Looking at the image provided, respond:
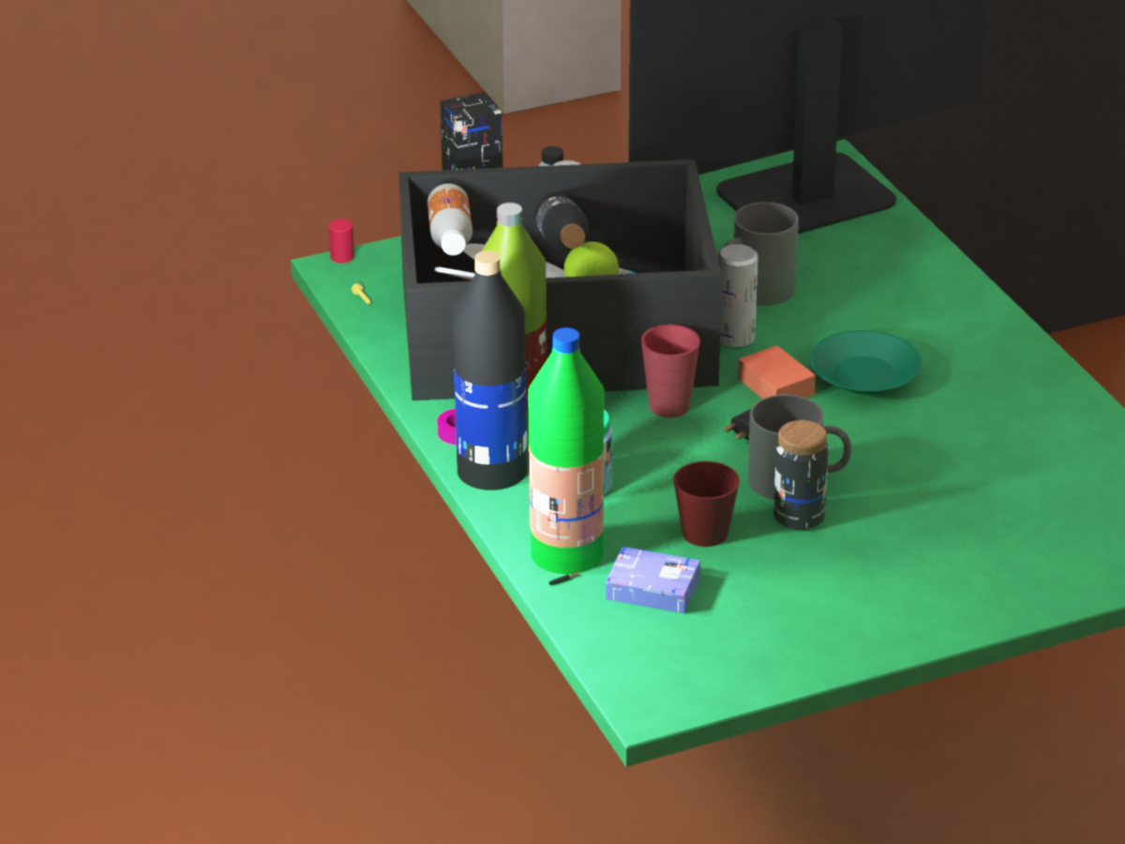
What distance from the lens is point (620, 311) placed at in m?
4.007

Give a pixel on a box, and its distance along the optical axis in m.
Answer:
[652, 580], 3.691 m

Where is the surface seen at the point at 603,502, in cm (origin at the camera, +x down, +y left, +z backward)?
(9.5, -4.9, -373.2)

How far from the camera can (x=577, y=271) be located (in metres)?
4.065

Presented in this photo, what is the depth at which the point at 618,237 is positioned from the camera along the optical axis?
428.1cm

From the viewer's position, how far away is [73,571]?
495.4 cm

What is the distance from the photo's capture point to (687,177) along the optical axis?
13.861ft

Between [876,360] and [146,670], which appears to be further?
[146,670]

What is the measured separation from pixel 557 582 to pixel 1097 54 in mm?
1923

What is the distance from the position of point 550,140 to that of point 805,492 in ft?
7.993

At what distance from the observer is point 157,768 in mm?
4557

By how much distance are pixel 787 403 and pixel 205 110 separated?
8.515 feet

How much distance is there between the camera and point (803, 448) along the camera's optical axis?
3746 mm

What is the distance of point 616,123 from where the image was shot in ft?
20.229

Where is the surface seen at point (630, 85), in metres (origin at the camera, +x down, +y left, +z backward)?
(-0.454, -0.092, -4.239)

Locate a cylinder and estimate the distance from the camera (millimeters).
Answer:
(341,241), 4322 millimeters

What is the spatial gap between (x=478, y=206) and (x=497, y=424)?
49.7 cm

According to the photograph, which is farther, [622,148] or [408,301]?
[622,148]
